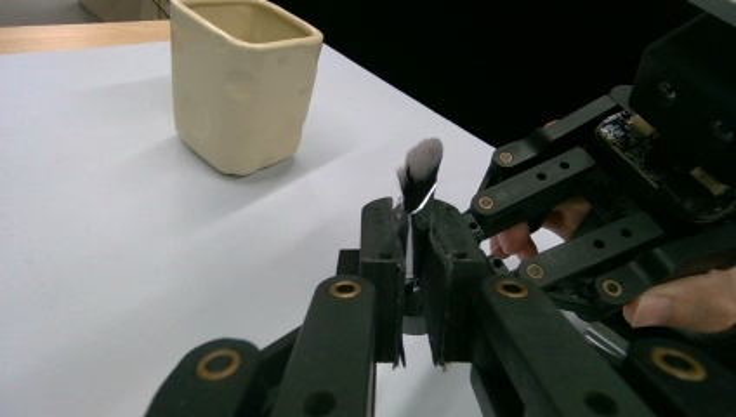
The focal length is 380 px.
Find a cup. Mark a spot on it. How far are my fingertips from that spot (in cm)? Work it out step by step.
Where the fingertips would meet: pixel (400, 233), depth ≈ 11.4 cm
Cup: pixel (247, 47), depth ≈ 22.1 cm
Ahead = object depth - fingertip depth = 22.1 - 11.4 = 10.7 cm
Right of the fingertips ≈ -8.1 cm
Down from the fingertips ≈ -10.2 cm
Straight-line distance = √(ahead² + right² + down²) = √(10.7² + (-8.1)² + (-10.2)²) = 16.9 cm
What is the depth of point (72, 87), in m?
0.31
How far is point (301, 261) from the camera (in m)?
0.26
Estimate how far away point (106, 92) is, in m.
0.32
